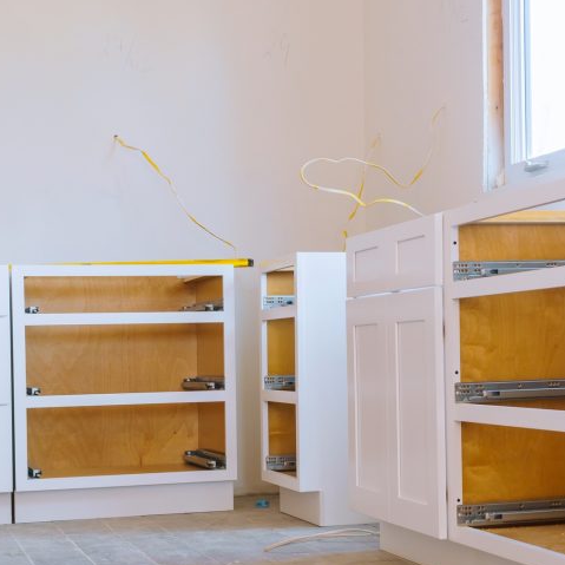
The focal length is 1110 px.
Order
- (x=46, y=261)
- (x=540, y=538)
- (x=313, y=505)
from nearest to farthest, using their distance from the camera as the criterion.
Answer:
1. (x=540, y=538)
2. (x=313, y=505)
3. (x=46, y=261)

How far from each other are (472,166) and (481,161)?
0.06 m

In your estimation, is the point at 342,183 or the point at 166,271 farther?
the point at 342,183

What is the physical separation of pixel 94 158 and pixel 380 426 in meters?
1.81

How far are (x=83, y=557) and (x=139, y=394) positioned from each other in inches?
32.2

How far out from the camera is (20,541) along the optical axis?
318 cm

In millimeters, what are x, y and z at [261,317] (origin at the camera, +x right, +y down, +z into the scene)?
(-71, 118, 3678)

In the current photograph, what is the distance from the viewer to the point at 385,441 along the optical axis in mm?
2709

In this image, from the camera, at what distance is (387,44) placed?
418 cm

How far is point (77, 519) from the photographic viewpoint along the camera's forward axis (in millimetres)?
3597

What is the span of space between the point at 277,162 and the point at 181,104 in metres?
0.43

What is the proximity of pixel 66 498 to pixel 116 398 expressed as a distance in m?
0.36

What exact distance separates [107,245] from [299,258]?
101 centimetres

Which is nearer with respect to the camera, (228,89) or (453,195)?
(453,195)

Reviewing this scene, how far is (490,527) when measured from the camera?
2402 mm

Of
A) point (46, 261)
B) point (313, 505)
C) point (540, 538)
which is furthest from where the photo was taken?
point (46, 261)

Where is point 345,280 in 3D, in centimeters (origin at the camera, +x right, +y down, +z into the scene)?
(19, -1, 338)

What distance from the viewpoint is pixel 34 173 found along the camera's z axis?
3995 millimetres

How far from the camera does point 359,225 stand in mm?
4358

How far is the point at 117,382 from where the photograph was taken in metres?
4.03

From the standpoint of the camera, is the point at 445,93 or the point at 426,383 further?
the point at 445,93

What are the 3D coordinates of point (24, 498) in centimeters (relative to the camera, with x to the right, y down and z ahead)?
(-83, 70, 357)

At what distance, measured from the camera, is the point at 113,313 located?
3.84m
